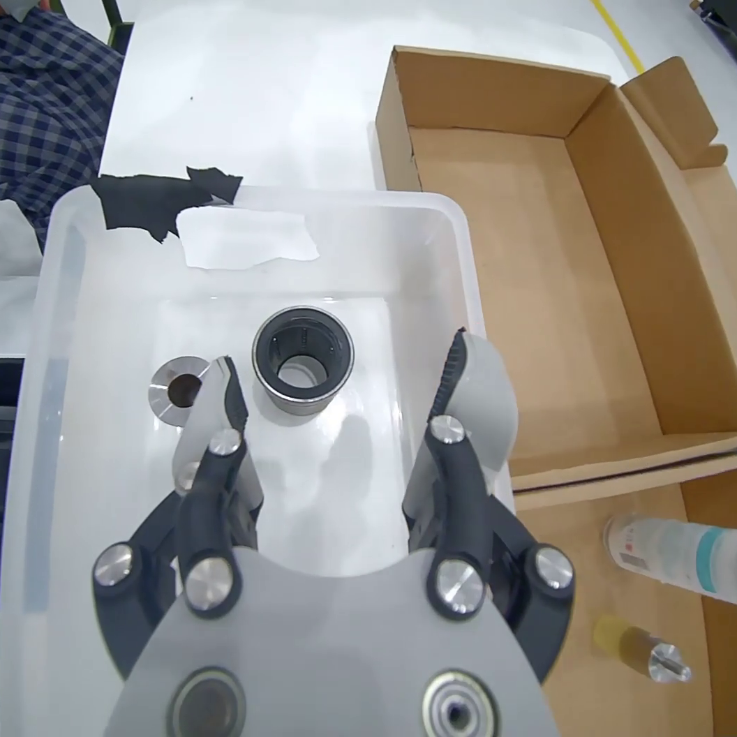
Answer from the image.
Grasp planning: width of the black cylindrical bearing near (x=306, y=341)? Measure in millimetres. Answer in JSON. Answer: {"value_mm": 51}
